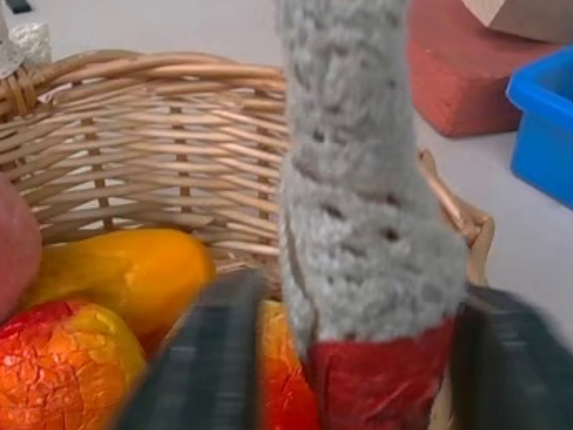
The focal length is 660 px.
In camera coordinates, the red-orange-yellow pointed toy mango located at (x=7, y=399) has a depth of 15.5 centimeters.
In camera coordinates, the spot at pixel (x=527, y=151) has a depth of 35.0 centimeters.
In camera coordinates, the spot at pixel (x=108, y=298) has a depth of 20.8 centimeters.
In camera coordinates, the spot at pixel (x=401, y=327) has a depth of 6.9 centimeters.
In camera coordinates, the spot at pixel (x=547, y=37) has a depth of 43.0 centimeters.
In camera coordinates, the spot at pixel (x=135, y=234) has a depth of 22.5 centimeters.
